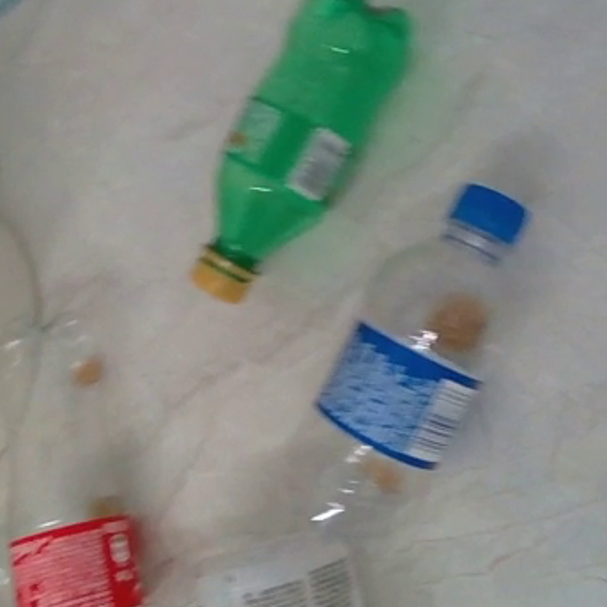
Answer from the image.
- Say the blue-capped bottle at [399, 393] is blown rightward. Does it drift toward the middle or the edge of the image?
= the edge
- Splitting the image with a vertical line between the green bottle at [296, 142] and the blue-capped bottle at [399, 393], is the blue-capped bottle at [399, 393] in the right or left part?
= right
- Suppose a robot must pull the blue cap at [482, 207], not push it, so it ends up further off-centre in the image. Which side of the blue cap at [482, 207] should the gripper hold, left or right?
= right
- Cutting the photo along a vertical line between the blue cap at [482, 207] and the green bottle at [296, 142], which half, left or right, would the green bottle at [296, 142] end up in?
= left
